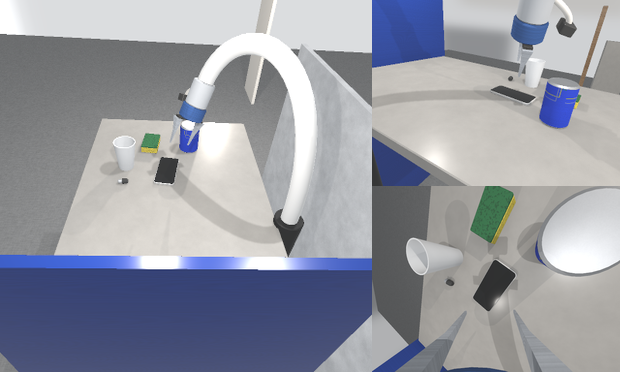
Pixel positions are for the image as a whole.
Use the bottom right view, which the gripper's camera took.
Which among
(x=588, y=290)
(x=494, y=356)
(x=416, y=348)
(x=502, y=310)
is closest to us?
(x=588, y=290)

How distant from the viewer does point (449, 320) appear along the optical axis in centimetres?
36.8

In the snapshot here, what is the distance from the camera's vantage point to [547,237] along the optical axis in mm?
85

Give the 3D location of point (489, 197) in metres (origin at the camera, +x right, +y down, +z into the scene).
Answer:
(-0.013, -0.162, 0.172)

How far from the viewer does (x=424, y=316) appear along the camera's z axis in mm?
446

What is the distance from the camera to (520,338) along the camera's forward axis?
25.5cm

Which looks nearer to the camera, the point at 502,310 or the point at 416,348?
the point at 502,310

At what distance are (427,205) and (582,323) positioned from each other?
7.177ft

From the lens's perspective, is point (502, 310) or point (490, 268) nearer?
point (490, 268)

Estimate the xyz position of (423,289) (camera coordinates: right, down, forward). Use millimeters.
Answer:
(-327, 47, 392)

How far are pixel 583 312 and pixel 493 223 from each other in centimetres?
26.3

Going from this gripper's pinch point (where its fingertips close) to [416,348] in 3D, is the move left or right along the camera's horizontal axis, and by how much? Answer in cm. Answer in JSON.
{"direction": "left", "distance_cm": 46.3}

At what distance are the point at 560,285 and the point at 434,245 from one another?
28.6 cm

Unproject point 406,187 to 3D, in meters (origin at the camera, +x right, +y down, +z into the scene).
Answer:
(-1.544, -1.584, 1.488)

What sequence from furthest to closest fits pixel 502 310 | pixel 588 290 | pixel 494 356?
1. pixel 494 356
2. pixel 502 310
3. pixel 588 290

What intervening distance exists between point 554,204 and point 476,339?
448mm

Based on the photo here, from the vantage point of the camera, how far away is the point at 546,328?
0.218 meters

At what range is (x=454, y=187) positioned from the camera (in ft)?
0.739

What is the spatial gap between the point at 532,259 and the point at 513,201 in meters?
0.120

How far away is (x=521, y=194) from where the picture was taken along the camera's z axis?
17.5cm

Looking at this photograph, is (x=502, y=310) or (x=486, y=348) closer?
(x=502, y=310)

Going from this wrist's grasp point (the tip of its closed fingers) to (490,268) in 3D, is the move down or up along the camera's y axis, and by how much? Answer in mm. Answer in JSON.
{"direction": "up", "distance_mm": 79}

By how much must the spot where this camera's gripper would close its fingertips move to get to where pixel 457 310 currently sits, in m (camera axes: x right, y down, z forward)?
(-0.140, 0.069, 0.198)

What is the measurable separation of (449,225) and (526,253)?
24.0 cm

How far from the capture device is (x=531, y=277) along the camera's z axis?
20.4 cm

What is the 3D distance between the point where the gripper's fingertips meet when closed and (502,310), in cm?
13.1

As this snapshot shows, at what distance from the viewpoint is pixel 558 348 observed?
218 millimetres
